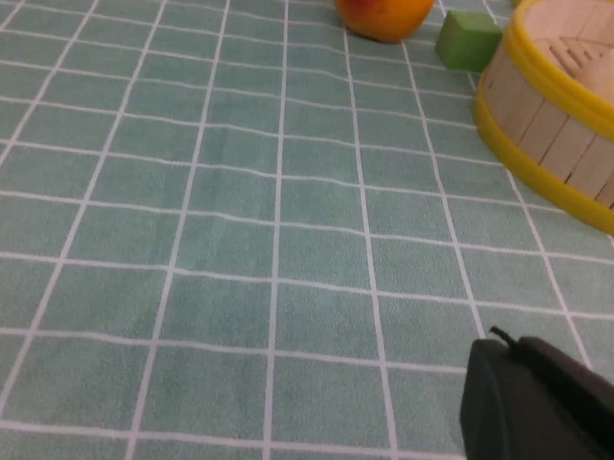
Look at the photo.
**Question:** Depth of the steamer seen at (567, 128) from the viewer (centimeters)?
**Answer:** 32.6 cm from the camera.

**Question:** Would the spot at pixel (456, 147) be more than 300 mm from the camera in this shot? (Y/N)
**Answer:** Y.

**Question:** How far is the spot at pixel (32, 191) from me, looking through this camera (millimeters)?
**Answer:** It's 281 mm away.

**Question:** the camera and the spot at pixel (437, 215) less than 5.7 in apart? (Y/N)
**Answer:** N.

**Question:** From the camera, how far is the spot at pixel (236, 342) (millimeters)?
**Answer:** It's about 237 mm away.

